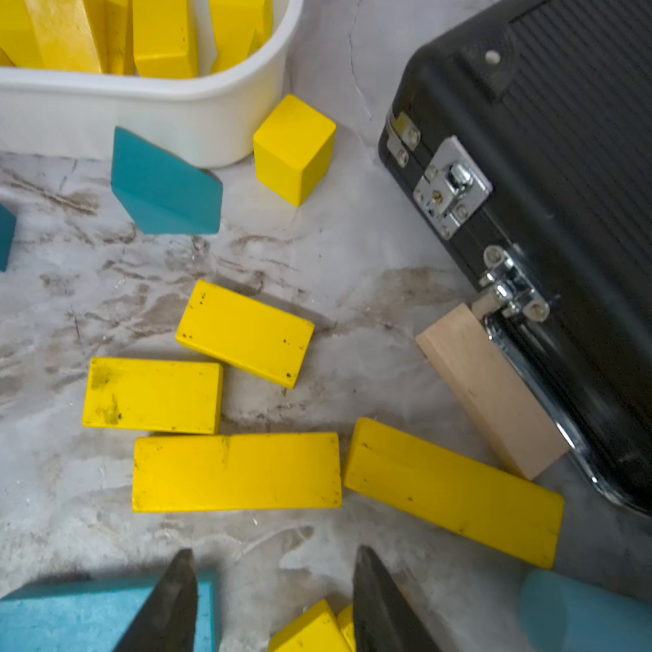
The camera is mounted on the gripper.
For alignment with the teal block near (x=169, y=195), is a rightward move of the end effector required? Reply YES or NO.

NO

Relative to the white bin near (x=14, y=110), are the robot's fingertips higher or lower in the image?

Lower

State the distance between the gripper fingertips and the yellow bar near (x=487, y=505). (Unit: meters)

Around 0.116 m

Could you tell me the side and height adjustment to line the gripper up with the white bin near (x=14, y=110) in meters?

Left 0.117 m and up 0.098 m

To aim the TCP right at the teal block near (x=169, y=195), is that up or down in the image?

Up

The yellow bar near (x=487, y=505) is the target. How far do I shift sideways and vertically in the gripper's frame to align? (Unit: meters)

Right 0.090 m and down 0.043 m

